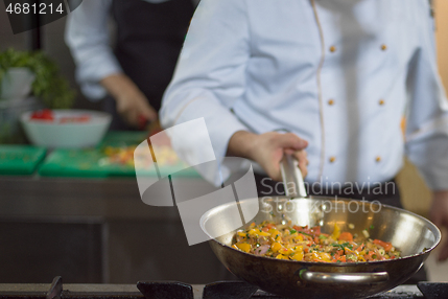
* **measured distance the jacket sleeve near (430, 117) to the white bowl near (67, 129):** 3.0 ft
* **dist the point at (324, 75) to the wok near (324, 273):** 1.9 ft
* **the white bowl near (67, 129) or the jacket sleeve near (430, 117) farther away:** The white bowl
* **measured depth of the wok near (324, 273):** 3.5 ft
